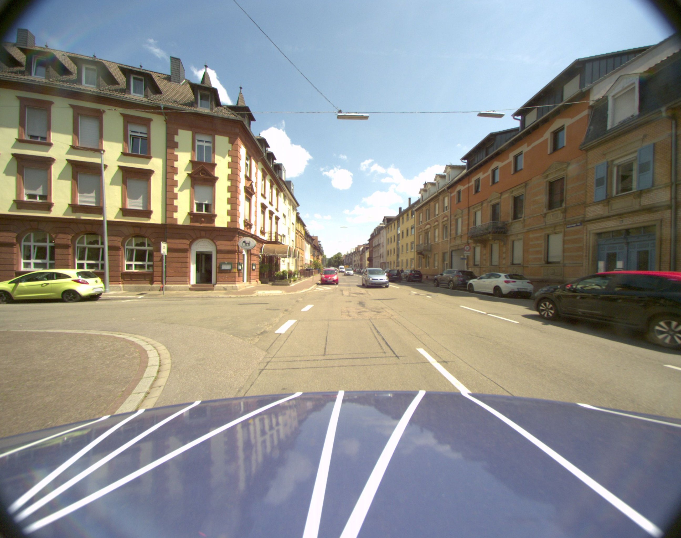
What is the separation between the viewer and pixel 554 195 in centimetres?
1452

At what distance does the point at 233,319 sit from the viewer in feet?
26.4

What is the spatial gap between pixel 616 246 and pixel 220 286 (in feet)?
71.0

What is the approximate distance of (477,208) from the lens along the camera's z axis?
870 inches

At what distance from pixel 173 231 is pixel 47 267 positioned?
22.0 ft

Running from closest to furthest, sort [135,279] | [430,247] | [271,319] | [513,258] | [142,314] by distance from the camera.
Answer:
[271,319] < [142,314] < [135,279] < [513,258] < [430,247]

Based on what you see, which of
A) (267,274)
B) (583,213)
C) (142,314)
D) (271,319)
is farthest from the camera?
(267,274)

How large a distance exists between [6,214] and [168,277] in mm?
8215

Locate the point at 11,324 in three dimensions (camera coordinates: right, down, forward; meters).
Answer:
(-10.15, 1.60, 7.35)

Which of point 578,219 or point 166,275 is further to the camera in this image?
point 166,275

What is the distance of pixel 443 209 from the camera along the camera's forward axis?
93.7ft

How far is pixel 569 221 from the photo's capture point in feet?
43.4

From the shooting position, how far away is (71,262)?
45.2ft

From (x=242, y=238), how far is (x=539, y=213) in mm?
19899

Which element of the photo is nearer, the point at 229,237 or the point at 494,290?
the point at 494,290

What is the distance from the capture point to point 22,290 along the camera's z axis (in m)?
10.3

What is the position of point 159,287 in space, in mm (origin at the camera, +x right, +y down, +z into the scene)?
(-11354, 1007, 14929)

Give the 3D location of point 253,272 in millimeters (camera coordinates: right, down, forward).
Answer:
(-7163, 76, 19391)

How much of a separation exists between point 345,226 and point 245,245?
86.1 ft

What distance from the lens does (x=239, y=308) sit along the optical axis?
32.6 ft

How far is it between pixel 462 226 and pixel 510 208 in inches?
261

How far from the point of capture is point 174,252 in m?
15.1

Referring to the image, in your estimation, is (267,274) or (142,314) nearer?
(142,314)
